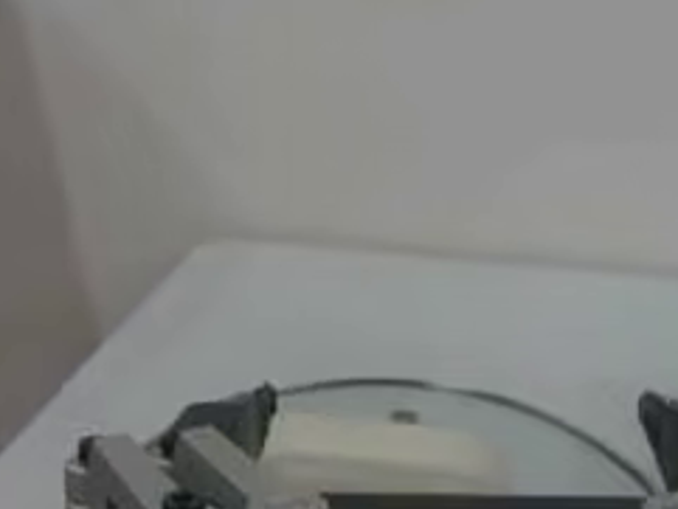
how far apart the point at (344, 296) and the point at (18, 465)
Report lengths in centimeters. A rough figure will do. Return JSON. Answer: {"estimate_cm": 23}
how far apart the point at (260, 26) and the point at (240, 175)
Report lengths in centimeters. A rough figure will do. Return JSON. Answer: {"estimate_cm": 12}
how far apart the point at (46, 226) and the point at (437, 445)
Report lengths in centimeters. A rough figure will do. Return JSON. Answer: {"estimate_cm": 51}
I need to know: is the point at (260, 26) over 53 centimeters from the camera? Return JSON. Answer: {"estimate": true}
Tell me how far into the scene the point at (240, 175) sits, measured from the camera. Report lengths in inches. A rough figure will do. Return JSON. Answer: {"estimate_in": 28}
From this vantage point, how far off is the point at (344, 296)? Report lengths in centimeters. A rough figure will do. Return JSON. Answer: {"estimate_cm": 64}
